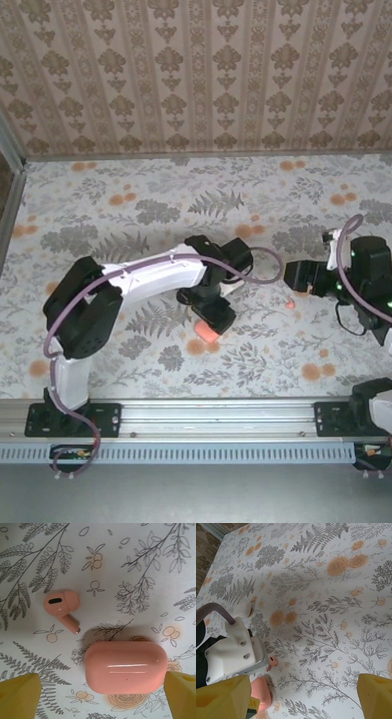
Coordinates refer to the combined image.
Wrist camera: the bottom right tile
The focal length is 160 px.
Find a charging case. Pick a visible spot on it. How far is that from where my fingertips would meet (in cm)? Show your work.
Where the fingertips would meet: at (304, 681), depth ≈ 9.3 cm
Charging case: at (261, 694), depth ≈ 29.0 cm
Forward = object depth - fingertip depth = 29.0 - 9.3 = 19.7 cm
Right of the fingertips ≈ -7.6 cm
Down from the fingertips ≈ 9.9 cm
Straight-line distance = sqrt(forward^2 + right^2 + down^2) = sqrt(19.7^2 + (-7.6)^2 + 9.9^2) = 23.3 cm
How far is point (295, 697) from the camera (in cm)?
27.4
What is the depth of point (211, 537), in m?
0.771
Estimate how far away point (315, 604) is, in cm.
32.1
